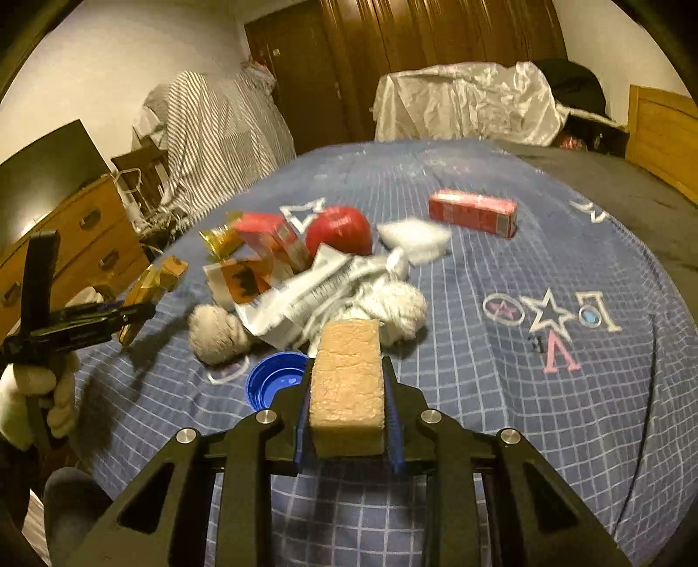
Of the point at (x=241, y=415) and the point at (x=283, y=219), the one in front from the camera's view is the point at (x=241, y=415).
The camera's distance to the point at (x=278, y=318) comes out to 170 mm.
The point at (x=413, y=177) has a depth from the camera of 545 mm.
Seen from the camera, the point at (x=183, y=266) lies at a depth of 225 mm.
The point at (x=342, y=463) sits 120 mm from the camera.
